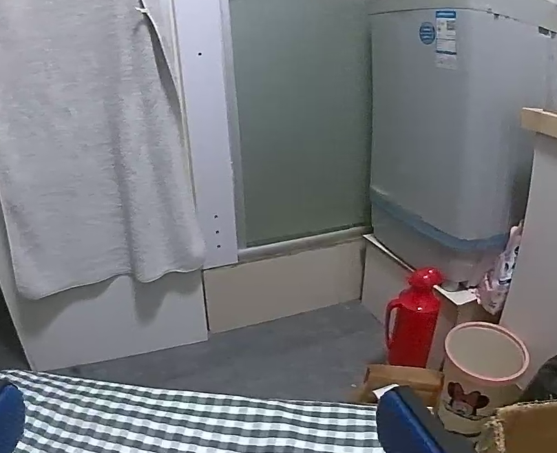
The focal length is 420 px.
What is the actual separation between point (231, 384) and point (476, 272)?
774 millimetres

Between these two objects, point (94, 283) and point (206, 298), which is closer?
point (94, 283)

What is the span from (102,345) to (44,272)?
0.339m

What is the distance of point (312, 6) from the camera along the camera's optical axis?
46.28 inches

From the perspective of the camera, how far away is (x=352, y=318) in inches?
58.52

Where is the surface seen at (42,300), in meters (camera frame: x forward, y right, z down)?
(1.103, -0.691, 0.213)

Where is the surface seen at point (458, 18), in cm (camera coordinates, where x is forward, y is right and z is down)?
(85.3, 44.1, -48.7)

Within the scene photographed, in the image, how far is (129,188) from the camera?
106.0 centimetres

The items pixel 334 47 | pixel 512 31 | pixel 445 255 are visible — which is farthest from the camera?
pixel 334 47

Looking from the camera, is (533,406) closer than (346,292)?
Yes

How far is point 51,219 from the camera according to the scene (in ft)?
3.295

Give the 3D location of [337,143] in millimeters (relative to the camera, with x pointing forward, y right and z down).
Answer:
(1354, 195, -267)

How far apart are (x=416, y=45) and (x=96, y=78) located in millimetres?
825

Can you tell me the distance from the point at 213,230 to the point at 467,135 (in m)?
0.778

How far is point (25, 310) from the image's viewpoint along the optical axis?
43.13 inches

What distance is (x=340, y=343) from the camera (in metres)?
1.364

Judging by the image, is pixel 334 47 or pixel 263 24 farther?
pixel 334 47

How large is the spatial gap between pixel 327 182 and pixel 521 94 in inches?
27.21

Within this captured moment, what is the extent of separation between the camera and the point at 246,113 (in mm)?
1216

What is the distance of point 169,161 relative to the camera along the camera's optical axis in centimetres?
109.2

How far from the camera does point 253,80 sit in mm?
1191

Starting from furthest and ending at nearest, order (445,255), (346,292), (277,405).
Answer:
(346,292), (445,255), (277,405)

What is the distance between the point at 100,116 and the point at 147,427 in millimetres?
824
